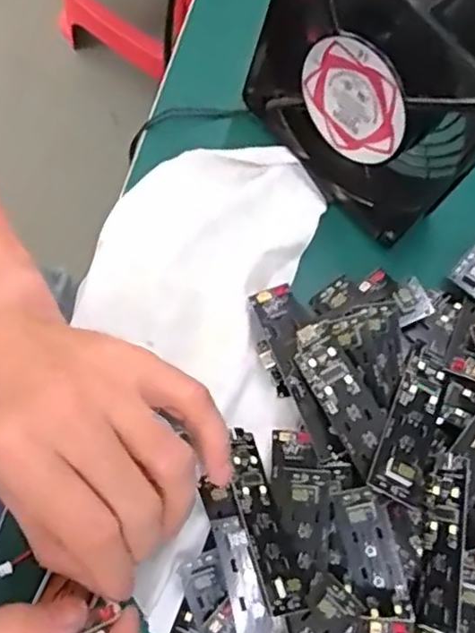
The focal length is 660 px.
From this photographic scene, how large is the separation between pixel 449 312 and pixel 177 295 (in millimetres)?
146

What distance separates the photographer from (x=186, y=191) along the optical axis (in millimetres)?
370

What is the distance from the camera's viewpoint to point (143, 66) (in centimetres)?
113.5

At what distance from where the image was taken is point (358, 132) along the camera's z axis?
12.98 inches

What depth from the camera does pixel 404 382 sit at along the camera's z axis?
32.6cm

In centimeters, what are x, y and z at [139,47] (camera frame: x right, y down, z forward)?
(-15.9, -43.1, 112.0)

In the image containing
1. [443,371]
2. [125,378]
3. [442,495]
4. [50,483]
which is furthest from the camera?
[443,371]

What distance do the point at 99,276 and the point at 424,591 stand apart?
0.23 meters

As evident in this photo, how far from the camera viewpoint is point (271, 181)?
1.227 feet

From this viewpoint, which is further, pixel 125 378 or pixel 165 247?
pixel 165 247

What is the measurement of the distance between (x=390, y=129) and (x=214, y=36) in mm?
173

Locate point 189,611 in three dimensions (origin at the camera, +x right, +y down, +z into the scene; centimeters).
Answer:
(-2.4, 14.5, 31.3)

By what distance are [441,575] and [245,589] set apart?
0.09m

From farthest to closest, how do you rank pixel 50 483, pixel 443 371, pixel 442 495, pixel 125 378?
pixel 443 371 → pixel 442 495 → pixel 125 378 → pixel 50 483

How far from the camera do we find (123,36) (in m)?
1.12

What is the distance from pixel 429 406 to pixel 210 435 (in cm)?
12.0

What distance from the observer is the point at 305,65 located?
13.02 inches

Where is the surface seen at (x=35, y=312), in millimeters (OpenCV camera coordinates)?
(-86, -1, 283)

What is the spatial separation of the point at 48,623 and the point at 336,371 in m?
0.17

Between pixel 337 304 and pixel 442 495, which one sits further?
pixel 337 304

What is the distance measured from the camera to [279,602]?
28.8cm

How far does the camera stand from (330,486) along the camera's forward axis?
314 mm

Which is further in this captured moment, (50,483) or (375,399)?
(375,399)
